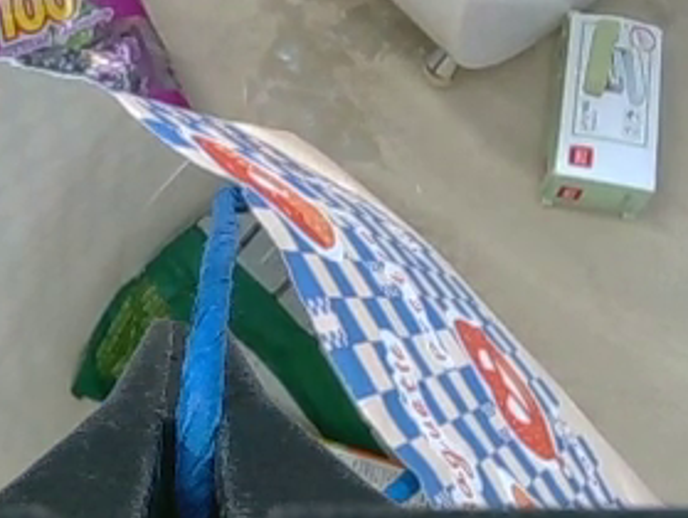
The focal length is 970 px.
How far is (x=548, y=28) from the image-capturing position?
0.611 meters

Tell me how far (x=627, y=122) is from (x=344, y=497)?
0.525m

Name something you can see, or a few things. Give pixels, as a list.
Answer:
- blue handle [208, 299]

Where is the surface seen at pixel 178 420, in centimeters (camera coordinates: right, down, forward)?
(-1.8, 1.7, 10.2)

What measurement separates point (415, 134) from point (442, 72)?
43 mm

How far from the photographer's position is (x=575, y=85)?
0.579m

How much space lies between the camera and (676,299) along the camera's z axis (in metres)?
0.570

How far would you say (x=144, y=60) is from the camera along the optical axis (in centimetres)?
52.3

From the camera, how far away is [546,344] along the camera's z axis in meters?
0.553

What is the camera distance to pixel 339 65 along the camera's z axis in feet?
2.026

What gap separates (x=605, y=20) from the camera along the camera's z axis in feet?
1.955

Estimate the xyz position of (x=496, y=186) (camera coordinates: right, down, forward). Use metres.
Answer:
(0.088, -0.043, 0.590)

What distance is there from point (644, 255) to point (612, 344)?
0.194 feet

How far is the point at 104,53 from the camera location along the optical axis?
0.515m

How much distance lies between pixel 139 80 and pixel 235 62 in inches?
4.19
